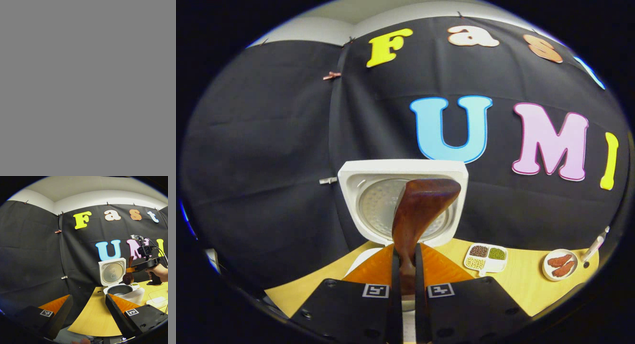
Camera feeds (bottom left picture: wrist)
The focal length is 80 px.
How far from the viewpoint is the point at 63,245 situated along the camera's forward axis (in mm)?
1057

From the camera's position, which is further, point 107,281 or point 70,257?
point 70,257

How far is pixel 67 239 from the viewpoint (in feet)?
3.431

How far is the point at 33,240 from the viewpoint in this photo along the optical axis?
65.6cm

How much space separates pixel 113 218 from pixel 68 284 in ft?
4.132

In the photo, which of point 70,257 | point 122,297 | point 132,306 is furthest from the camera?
point 70,257

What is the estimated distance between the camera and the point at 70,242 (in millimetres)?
1038

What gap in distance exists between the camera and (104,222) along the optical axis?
889 mm

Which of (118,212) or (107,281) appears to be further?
(118,212)

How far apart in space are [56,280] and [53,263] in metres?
0.236

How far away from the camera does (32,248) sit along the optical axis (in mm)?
636

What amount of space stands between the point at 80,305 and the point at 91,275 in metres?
0.683

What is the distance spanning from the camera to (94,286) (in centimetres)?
99.5

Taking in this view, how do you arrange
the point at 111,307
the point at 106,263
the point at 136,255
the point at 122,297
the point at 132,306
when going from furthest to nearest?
the point at 136,255 > the point at 106,263 > the point at 122,297 > the point at 111,307 > the point at 132,306

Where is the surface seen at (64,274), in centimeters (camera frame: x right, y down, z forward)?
(-27.4, 23.2, 102.8)

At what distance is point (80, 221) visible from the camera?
97.5 cm

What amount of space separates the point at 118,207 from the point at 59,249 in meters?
1.166

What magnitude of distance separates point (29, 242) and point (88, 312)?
89.7 centimetres

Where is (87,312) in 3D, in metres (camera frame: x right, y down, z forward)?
(0.020, 0.447, 0.436)

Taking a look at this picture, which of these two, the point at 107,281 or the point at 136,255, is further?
the point at 136,255

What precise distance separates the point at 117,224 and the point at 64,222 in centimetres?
80.8

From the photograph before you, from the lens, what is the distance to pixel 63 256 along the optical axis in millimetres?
1039

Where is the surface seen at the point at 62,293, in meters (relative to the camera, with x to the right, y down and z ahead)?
(-0.292, 0.506, 0.887)
